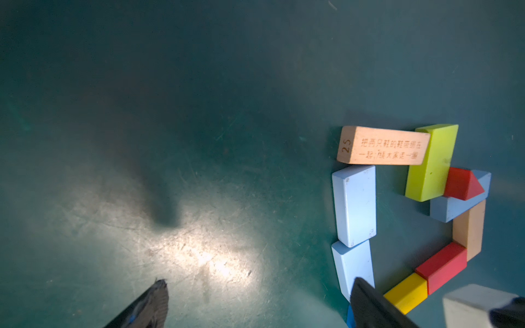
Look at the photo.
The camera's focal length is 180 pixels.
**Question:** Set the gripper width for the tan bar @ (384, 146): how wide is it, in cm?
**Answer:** roughly 2.5 cm

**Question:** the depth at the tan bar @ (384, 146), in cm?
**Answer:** About 13.3 cm.

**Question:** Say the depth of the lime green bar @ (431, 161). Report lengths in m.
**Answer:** 0.152 m or so.

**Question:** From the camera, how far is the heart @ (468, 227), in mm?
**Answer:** The depth is 195 mm.

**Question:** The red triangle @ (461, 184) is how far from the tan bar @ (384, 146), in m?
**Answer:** My estimate is 0.088 m.

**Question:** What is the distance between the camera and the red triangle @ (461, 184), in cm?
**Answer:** About 15.5 cm.

